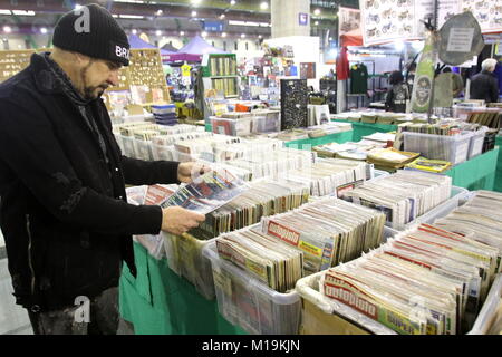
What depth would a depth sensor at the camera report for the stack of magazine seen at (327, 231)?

1.54 metres

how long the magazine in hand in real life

0.30 metres

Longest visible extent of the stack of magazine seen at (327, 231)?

0.42 metres

